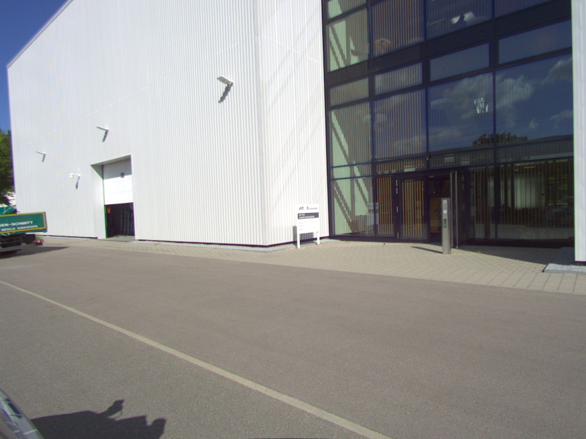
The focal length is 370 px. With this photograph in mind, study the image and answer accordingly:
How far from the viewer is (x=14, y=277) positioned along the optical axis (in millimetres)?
9934

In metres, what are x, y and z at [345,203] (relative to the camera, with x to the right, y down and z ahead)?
(2.36, -0.68, 16.54)

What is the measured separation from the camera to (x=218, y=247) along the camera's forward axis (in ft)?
46.8

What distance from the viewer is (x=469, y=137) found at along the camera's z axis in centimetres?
1185

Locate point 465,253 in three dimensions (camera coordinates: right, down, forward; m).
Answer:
(4.90, 0.94, 10.42)

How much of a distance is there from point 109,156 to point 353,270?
1701 cm

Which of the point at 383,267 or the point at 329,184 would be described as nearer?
the point at 383,267

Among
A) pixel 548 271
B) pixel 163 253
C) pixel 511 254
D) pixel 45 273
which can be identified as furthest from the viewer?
pixel 163 253

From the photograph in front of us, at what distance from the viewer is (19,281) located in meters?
9.30

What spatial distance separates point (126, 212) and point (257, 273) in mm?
19816

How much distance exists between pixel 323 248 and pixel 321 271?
4.70 m

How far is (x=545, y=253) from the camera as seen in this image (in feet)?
31.6

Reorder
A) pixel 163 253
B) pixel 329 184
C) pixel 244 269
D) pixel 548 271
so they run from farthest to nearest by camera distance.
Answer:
pixel 329 184
pixel 163 253
pixel 244 269
pixel 548 271

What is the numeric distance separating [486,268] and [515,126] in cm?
555

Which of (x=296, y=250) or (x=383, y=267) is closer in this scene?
(x=383, y=267)

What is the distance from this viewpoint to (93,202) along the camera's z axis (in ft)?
71.5

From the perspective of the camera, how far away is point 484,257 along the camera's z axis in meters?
9.40

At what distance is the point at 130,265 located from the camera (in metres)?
11.0

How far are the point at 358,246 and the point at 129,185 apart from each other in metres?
13.5

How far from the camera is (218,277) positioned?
843 cm

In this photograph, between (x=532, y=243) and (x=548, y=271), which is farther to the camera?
(x=532, y=243)

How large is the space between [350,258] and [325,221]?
5.38 meters

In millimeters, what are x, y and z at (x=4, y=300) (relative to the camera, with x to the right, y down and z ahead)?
(-5555, 1522, 7015)
